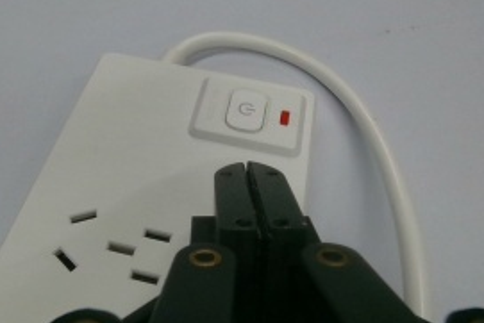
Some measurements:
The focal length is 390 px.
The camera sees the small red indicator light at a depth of 13.7 cm.
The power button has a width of 1.2 cm.
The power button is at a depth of 13.8 cm.
